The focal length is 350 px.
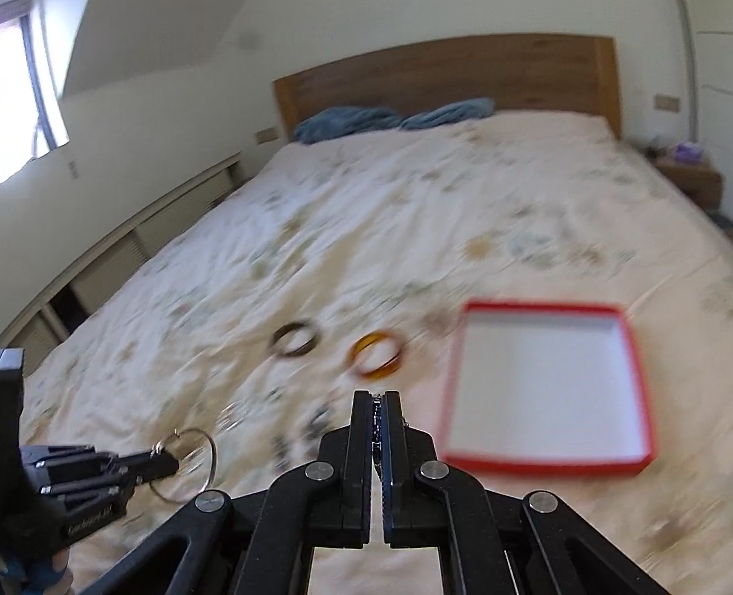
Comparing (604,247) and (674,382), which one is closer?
(674,382)

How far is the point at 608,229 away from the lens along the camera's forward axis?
1.840ft

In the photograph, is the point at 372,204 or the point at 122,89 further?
the point at 122,89

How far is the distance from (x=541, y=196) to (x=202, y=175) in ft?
6.299

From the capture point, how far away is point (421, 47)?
1.430 m

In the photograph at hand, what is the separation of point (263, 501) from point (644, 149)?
1982 millimetres

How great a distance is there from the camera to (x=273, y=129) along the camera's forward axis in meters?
2.006

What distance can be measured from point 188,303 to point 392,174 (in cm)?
71.0

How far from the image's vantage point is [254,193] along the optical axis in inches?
53.20

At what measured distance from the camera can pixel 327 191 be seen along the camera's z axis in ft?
3.551

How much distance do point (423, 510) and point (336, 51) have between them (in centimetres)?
207.7

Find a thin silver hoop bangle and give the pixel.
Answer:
[191,455]

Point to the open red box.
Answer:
[549, 461]

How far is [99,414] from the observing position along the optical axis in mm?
449

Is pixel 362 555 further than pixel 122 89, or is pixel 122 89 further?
pixel 122 89

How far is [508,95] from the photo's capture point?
56.10 inches

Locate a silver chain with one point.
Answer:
[377,435]

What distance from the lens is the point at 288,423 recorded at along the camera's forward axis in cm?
39.5

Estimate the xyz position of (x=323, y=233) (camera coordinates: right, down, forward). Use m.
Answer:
(-0.102, -0.151, 0.809)

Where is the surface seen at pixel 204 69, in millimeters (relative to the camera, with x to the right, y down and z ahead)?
(-1052, -1487, 1745)
